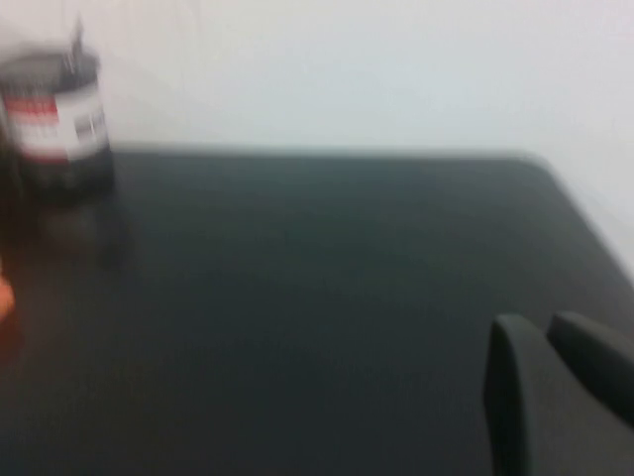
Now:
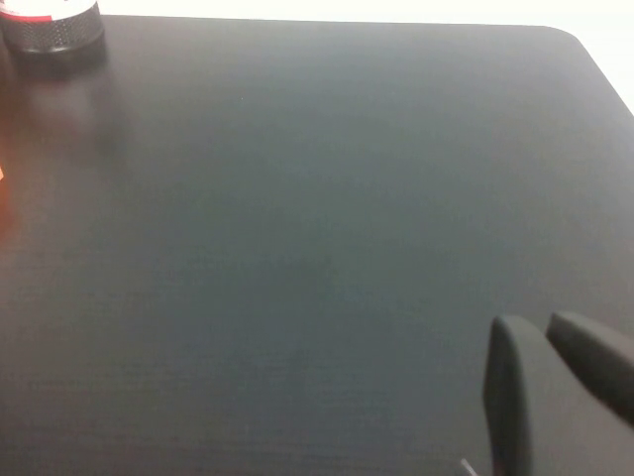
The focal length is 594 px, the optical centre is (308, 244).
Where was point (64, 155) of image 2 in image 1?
[75, 291]
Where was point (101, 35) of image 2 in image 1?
[111, 172]
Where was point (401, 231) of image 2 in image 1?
[389, 363]
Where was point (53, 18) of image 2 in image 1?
[69, 159]
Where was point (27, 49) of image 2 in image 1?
[42, 186]
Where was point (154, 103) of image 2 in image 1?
[159, 238]
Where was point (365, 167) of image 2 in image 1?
[354, 298]
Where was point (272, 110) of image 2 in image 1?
[269, 243]
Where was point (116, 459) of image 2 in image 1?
out of view
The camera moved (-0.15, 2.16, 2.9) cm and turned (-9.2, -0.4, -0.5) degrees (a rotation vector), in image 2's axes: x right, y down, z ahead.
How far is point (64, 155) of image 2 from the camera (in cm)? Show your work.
Match in image 1: (75, 291)
Lens distortion: small
With the camera's turn undone = (75, 291) rotated by (9.2, 0.4, 0.5) degrees = (80, 193)
Shift in y = 193 - 155 = 38 px
Pixels from centre = 193 - 244 = -51 px
Depth = (focal length * move down - pixels from centre * move ahead) / shift = (594 * 2.16 - (-51) * 2.9) / 38 = (1283.04 - (-147.9)) / 38 = 1430.94 / 38 = 37.7 cm
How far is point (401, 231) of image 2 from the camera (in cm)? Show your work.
Match in image 1: (389, 363)
Lens distortion: small
With the camera's turn undone = (389, 363) rotated by (9.2, 0.4, 0.5) degrees = (391, 267)
Shift in y = 267 - 231 = 36 px
Pixels from centre = 267 - 244 = 23 px
Depth = (focal length * move down - pixels from centre * move ahead) / shift = (594 * 2.16 - 23 * 2.9) / 36 = (1283.04 - 66.7) / 36 = 1216.34 / 36 = 33.8 cm
